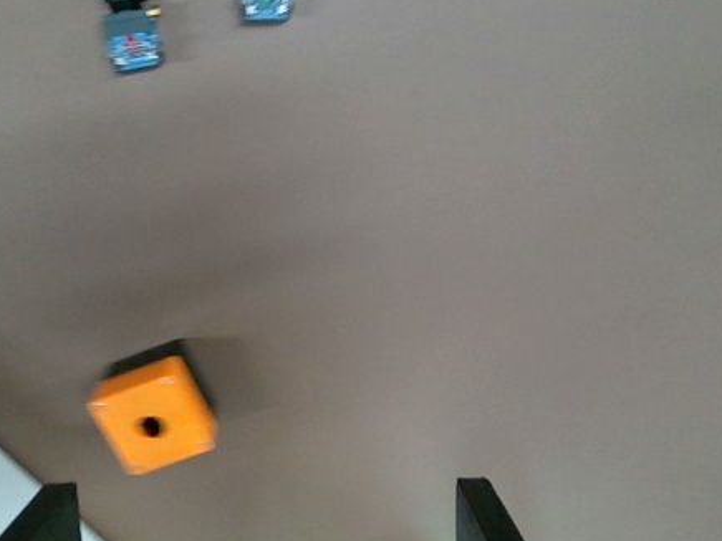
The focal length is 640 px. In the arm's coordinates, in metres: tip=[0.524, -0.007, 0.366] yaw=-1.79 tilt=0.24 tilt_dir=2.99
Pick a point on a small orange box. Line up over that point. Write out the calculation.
Small orange box: at (153, 414)
Where the gripper would land: (283, 171)
Error right in the image ≈ -0.109 m
Error up in the image ≈ -0.182 m
Image right, in the arm's axes = (cos(yaw), sin(yaw)) = (cos(-1.79), sin(-1.79)) = (-0.217, -0.976)
Image up, in the arm's axes = (-sin(yaw), cos(yaw)) = (0.976, -0.217)
Move = error right · image right + error up · image up = -0.109 · (-0.217, -0.976) + (-0.182) · (0.976, -0.217) = (-0.154, 0.146) m
Goal = tip + move = (0.524, -0.007) + (-0.154, 0.146) = (0.370, 0.139) m
Distance to move = √((-0.154)² + 0.146²) = 0.212 m
Lined up before moving (within 0.02 m)? 0.212 ≥ 0.02, so no
